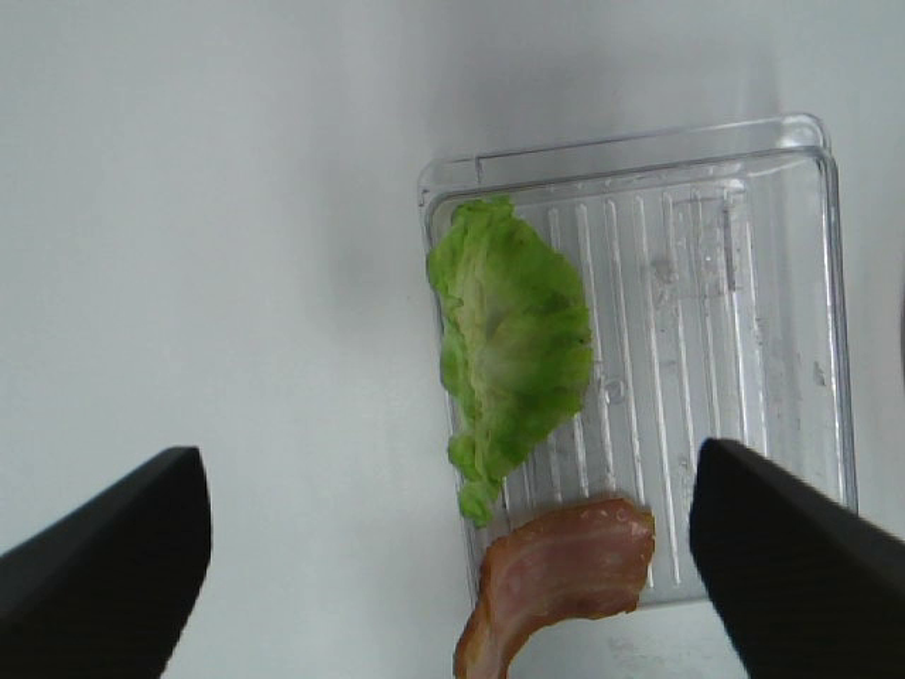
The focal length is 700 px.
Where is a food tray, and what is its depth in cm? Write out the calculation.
Location: (699, 234)
Opposite edges: (621, 138), (680, 601)
Size in the image = sqrt((680 - 621)^2 + (601 - 138)^2) = 467 px
Physical size: about 19.1 cm
Distance from the camera = focal length * physical size / size in the image = 700 * 19.1 / 467 = 28.6 cm
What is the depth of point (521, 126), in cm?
27.2
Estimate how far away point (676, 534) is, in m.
0.290
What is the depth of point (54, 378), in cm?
27.8
